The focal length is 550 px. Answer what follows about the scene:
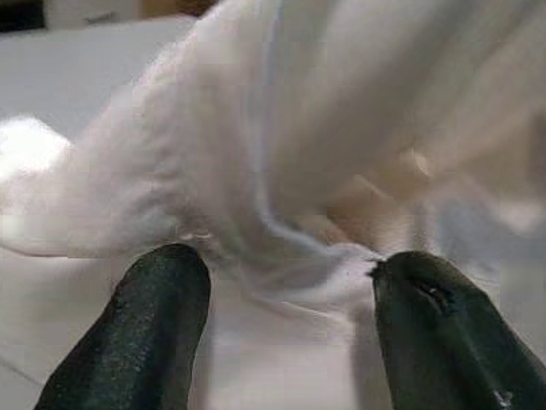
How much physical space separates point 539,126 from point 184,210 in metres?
0.080

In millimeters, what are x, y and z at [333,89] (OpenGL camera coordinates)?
(11, 21, -102)

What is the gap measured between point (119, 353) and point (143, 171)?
50 mm

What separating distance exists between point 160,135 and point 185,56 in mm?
16

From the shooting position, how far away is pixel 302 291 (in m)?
0.110

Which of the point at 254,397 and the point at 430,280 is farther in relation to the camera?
the point at 254,397

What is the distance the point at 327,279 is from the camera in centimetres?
10.9

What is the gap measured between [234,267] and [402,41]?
52 mm

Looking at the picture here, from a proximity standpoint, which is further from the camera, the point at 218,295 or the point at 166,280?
the point at 218,295

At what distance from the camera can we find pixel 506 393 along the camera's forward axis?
63mm

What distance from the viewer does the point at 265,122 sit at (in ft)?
0.314

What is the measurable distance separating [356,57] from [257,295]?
0.049 meters

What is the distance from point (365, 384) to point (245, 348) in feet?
0.083

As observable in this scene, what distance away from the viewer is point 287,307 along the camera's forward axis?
111 mm

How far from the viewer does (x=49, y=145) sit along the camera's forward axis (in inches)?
11.96

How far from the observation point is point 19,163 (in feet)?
0.949

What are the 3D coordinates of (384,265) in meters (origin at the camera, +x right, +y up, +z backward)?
(0.019, -0.010, -0.095)

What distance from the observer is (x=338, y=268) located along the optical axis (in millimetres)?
109

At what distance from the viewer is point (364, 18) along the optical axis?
0.311 feet

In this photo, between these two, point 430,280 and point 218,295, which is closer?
point 430,280

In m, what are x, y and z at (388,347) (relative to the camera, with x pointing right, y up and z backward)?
(0.019, -0.023, -0.090)
